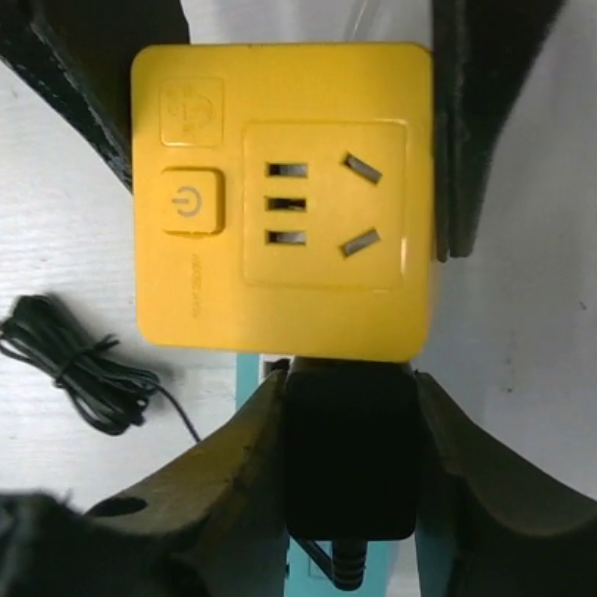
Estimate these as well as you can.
In this image, is the yellow socket block narrower than 2 centimetres? (Y/N)
Answer:
N
